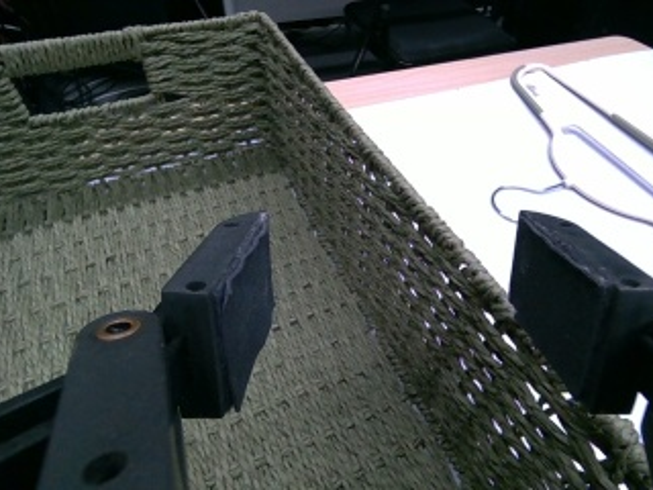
Query: How far from the camera would you say the spot at [482, 133] is? Say it as you would aloud.
Result: seventeen inches
Query: The spot at [5, 76] — depth? Say it as you would aloud.
Result: twelve inches
Query: the camera and the spot at [564, 423] less than 12 inches apart?
Result: yes
Query: Need depth of the spot at [270, 96] from the camera. Say it as you would aloud.
Result: fourteen inches
Query: Is the spot at [609, 207] at less than 30 inches from the camera?
Result: yes
